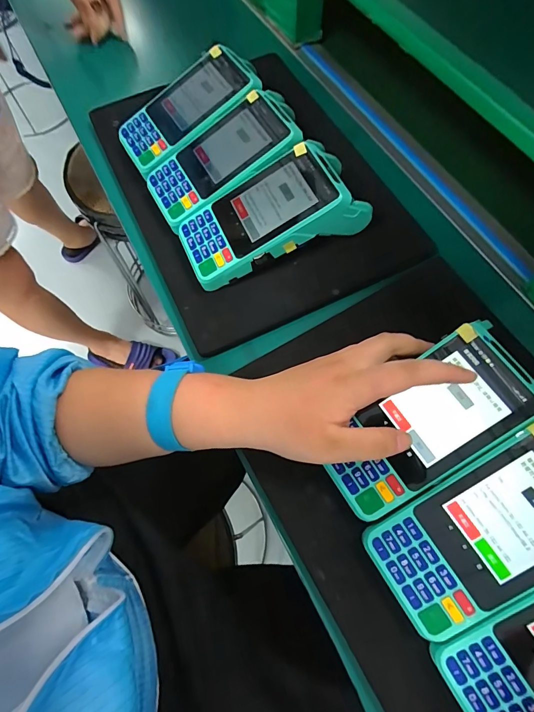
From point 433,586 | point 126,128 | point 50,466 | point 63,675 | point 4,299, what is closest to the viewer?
point 63,675

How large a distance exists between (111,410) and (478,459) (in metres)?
0.26

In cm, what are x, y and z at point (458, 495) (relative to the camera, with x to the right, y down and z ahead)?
(12.4, 9.0, 23.7)

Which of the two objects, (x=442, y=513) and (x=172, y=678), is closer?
(x=442, y=513)

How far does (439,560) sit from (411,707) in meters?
0.09

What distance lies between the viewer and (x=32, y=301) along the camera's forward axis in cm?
78.7

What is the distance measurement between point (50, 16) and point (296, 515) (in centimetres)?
79.7

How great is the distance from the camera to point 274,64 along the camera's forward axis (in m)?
0.47

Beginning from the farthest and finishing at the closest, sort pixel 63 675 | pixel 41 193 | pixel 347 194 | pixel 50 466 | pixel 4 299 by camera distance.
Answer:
pixel 41 193 → pixel 4 299 → pixel 347 194 → pixel 50 466 → pixel 63 675

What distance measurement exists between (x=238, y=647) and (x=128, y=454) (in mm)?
246

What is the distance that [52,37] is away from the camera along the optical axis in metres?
0.55

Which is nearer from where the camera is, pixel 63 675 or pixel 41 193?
pixel 63 675

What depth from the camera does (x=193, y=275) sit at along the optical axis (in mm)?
343

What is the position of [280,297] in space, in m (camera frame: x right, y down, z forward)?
(0.012, -0.054, 0.339)

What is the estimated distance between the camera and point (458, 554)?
0.23m

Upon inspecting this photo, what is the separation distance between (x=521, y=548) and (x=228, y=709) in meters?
0.31

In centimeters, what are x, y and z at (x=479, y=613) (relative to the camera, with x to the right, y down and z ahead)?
(12.8, 15.5, 22.1)

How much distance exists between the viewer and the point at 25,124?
1483 mm

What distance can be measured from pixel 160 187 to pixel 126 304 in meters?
1.24

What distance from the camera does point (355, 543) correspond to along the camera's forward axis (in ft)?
0.83

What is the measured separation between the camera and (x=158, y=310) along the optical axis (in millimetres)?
1415

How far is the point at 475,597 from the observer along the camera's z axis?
223 millimetres

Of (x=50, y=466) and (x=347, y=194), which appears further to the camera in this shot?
(x=347, y=194)
